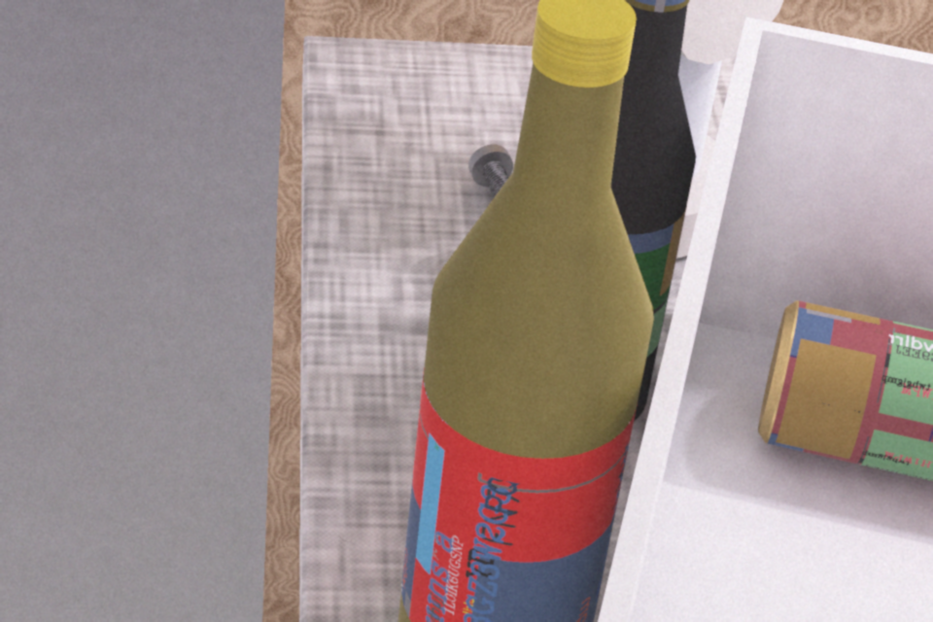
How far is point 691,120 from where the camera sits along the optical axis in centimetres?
95.8

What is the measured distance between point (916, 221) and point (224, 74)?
1.667 metres

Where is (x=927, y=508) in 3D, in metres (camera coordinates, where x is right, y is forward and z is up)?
(0.206, 0.865, -0.088)

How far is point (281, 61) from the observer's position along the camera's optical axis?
97.87 inches

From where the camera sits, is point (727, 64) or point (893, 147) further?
point (727, 64)

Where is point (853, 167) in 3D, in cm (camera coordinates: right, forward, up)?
(17.5, 87.7, 6.5)

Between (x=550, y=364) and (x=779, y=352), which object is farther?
(x=779, y=352)

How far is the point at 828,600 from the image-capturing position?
0.817 metres

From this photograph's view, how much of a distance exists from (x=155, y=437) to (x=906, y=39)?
0.893m

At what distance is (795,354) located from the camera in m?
0.845

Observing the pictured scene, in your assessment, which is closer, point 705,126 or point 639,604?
point 639,604

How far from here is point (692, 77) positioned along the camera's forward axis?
939 millimetres

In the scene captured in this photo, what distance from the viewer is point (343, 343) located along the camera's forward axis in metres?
0.919

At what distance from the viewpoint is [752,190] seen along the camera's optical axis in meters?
0.897

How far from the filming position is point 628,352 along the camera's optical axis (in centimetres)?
64.2

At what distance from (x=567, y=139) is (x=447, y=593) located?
19.4 cm

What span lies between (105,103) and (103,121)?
0.130 feet

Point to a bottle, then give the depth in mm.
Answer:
(534,357), 629 mm
